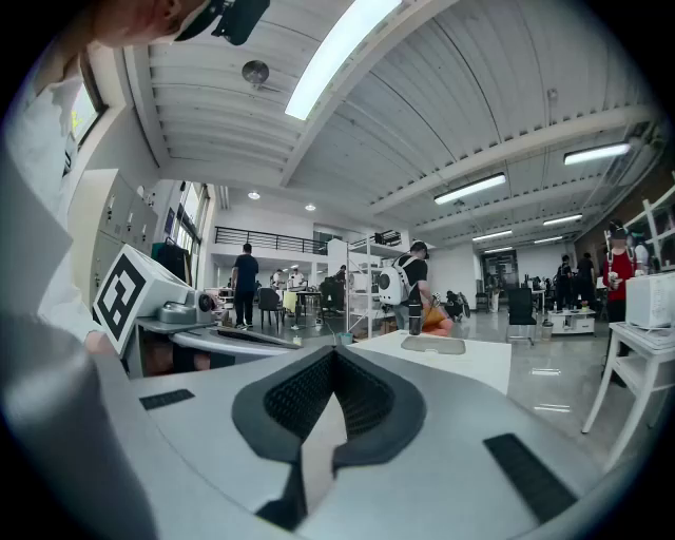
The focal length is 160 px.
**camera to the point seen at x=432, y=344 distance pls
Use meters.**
0.82

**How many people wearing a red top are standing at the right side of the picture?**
There is one person in a red top on the right.

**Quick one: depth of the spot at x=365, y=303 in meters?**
2.76

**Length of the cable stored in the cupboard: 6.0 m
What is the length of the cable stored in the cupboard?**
The cable stored in the cupboard is 6.0 m long.

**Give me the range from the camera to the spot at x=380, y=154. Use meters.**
1.93

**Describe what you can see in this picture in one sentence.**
A fisheye view over a grey gripper shows a bright, busy workshop with several people, tables, chairs and lockers under a white ceiling with long lights.

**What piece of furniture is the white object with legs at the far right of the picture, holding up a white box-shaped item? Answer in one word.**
Table

